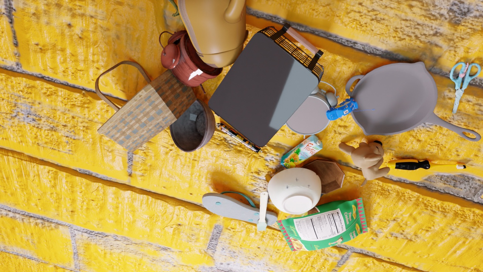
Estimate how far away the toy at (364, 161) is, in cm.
90.2
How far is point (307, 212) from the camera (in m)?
1.05
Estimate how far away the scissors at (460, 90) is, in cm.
79.2
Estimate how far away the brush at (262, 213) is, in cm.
108.5
